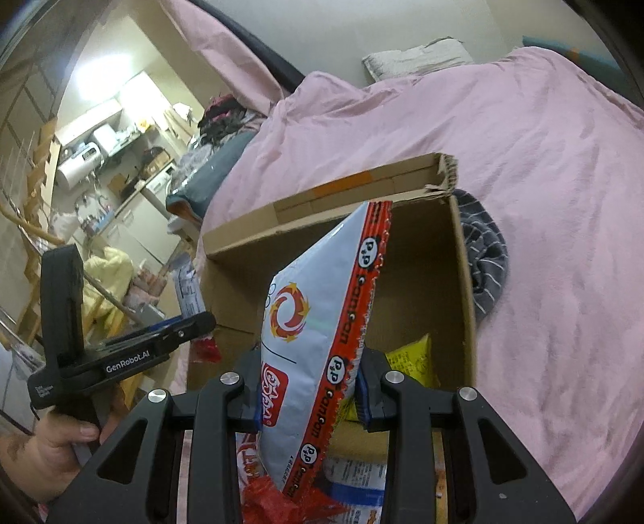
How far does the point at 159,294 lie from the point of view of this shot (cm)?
202.5 cm
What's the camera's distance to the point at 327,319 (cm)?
7.7 cm
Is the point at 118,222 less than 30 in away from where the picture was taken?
no
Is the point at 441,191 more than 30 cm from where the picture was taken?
no
